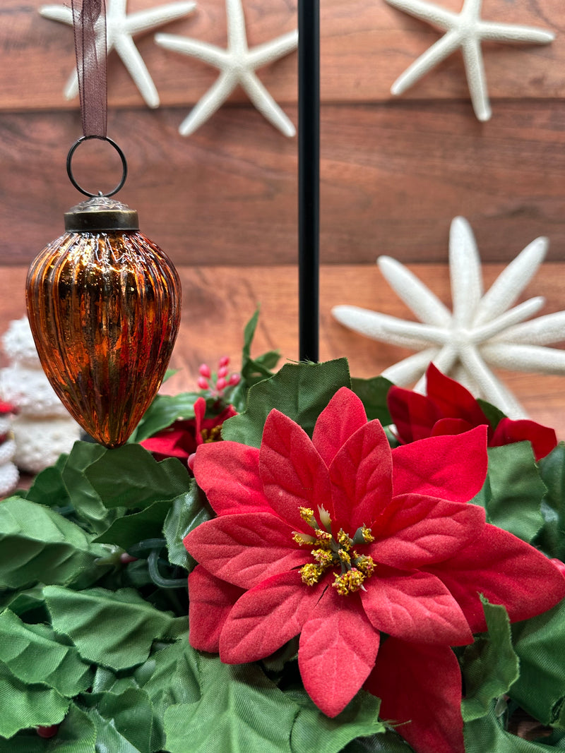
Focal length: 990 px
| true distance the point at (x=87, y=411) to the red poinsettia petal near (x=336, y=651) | 13.4cm. |
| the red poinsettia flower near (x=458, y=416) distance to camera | 41.8cm. |
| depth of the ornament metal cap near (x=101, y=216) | 37.0cm. |
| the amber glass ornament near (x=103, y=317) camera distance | 36.6cm. |
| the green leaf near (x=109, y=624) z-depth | 37.2cm. |
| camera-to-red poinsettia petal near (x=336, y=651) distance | 33.0cm. |
